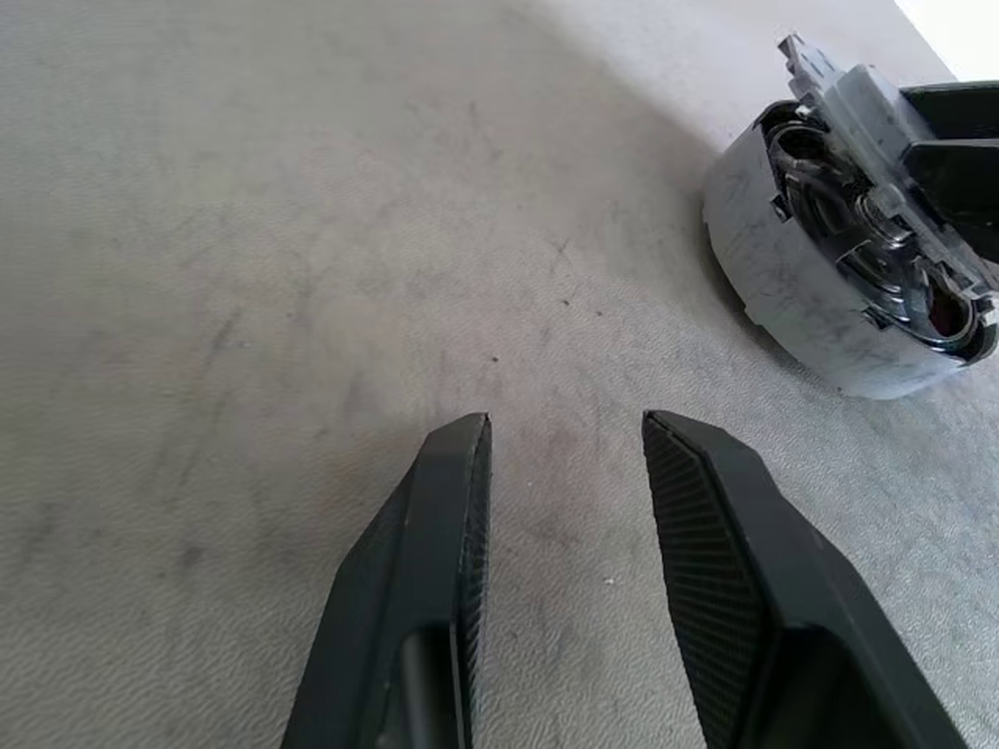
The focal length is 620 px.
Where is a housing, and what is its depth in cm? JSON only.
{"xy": [796, 264], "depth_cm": 15.9}
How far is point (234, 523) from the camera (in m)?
0.09
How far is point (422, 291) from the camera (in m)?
0.12
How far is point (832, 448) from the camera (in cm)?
17.4
